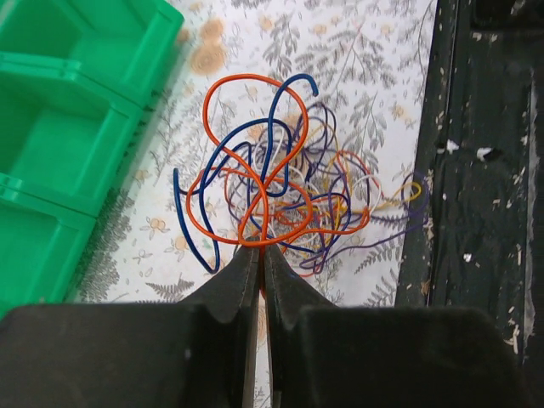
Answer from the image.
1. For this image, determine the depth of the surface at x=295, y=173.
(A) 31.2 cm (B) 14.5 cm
(A) 31.2 cm
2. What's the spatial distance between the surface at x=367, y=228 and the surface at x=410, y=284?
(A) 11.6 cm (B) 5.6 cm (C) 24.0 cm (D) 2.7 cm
(B) 5.6 cm
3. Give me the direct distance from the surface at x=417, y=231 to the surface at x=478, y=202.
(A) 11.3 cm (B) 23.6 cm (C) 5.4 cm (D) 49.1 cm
(C) 5.4 cm
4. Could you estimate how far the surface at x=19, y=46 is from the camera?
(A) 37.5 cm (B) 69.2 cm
(A) 37.5 cm
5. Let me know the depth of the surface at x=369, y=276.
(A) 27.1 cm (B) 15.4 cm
(A) 27.1 cm
